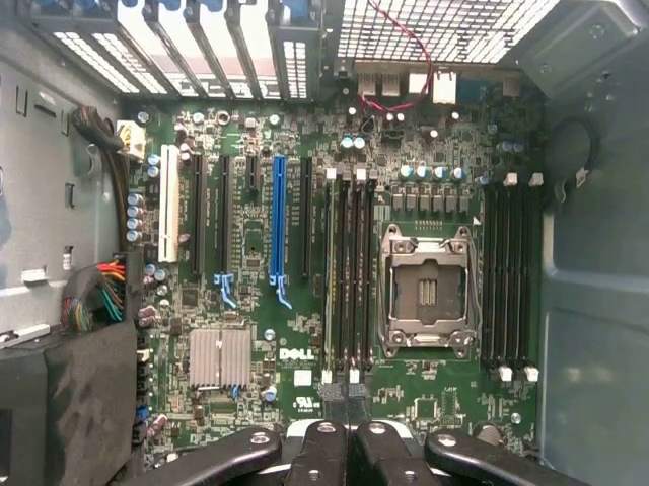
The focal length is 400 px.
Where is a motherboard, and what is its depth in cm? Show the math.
Position in the image: (341, 250)
Edges: (145, 267), (539, 266)
Apparent size = sqrt((539 - 145)^2 + (267 - 266)^2) = 394 px
Actual size ≈ 30.6 cm
Distance = focal length * actual size / apparent size = 400 * 30.6 / 394 = 31.1 cm
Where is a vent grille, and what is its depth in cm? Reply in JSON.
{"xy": [460, 30], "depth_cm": 23.7}
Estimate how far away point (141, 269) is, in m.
0.30
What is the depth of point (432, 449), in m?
0.09
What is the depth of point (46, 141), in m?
0.22
